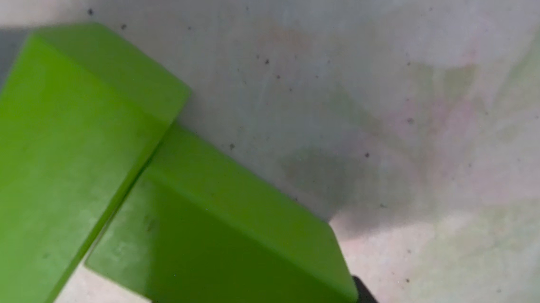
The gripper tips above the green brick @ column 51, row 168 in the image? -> No.
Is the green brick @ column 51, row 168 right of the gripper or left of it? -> Left.
